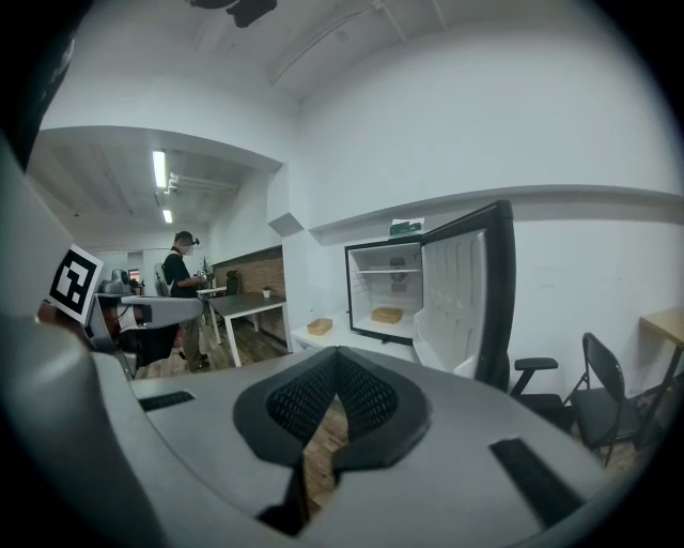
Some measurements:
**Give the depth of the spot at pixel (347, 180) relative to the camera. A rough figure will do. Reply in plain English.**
From where the picture was taken, the spot at pixel (347, 180) is about 1.1 m away.

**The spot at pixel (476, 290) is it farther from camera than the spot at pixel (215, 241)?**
Nope

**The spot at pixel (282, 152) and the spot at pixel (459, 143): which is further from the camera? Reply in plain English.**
Seen from the camera, of the spot at pixel (282, 152) and the spot at pixel (459, 143) the further one is the spot at pixel (282, 152).

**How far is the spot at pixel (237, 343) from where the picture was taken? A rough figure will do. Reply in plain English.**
From where the picture was taken, the spot at pixel (237, 343) is about 2.3 m away.

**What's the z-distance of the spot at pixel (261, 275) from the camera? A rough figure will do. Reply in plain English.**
The spot at pixel (261, 275) lies at roughly 2.5 m from the camera.

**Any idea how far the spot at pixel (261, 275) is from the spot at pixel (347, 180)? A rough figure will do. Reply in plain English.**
The distance from the spot at pixel (261, 275) to the spot at pixel (347, 180) is 2.1 m.

